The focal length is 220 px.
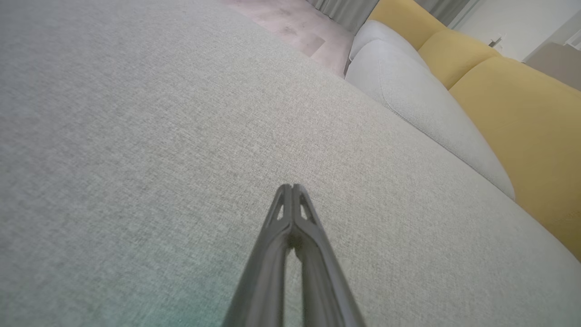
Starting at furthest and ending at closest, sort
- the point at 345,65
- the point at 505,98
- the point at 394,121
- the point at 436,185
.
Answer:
the point at 345,65 → the point at 505,98 → the point at 394,121 → the point at 436,185

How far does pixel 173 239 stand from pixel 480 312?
23.6cm

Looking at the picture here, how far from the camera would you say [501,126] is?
2.917 feet

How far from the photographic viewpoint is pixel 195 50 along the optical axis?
0.216 metres

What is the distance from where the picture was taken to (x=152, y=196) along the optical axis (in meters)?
0.119

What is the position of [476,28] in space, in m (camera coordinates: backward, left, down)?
(-2.088, -1.834, -1.435)

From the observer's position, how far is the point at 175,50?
20.2 cm

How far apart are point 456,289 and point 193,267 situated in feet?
0.657

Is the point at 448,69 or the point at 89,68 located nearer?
the point at 89,68

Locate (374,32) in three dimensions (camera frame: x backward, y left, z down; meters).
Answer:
(-1.614, -0.617, -1.043)

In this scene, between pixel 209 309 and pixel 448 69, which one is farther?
pixel 448 69

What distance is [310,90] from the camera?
26.9cm

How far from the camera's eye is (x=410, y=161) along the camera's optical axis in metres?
0.267

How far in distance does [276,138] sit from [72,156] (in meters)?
0.128

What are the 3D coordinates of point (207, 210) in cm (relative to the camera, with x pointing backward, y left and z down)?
(-12.8, 4.8, 2.1)

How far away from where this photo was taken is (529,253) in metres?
0.271

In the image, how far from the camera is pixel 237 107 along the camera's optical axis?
187 mm

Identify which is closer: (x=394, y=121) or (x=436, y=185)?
(x=436, y=185)

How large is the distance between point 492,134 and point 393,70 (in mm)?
537

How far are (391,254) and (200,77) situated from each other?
0.698ft

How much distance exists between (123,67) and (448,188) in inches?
13.86

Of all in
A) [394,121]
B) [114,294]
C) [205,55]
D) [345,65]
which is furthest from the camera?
[345,65]

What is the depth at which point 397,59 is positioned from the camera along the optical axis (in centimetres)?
96.3
